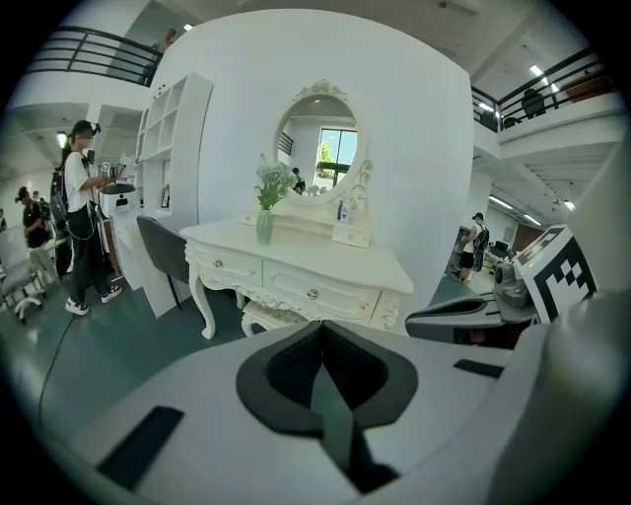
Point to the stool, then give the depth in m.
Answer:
(267, 315), 0.664 m

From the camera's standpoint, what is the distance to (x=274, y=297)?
0.545 m

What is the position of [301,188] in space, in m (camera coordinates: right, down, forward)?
(-0.096, -0.360, 0.824)

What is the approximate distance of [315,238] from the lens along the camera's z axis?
722 mm

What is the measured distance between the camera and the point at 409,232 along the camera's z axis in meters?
0.752

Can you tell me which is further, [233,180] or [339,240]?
[233,180]

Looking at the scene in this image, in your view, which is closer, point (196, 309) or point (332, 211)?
point (332, 211)

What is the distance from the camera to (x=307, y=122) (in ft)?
2.294

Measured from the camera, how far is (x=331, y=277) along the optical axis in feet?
1.408

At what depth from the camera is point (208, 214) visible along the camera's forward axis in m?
1.047

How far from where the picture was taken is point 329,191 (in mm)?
753

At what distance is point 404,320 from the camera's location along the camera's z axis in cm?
92.6

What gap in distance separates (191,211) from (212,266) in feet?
2.785

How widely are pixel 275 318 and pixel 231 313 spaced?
71.5cm

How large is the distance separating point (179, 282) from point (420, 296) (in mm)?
1876

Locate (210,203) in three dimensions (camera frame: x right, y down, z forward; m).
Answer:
(-0.856, -0.375, 1.009)

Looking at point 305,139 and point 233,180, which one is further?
point 233,180

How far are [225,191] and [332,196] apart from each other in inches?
30.98
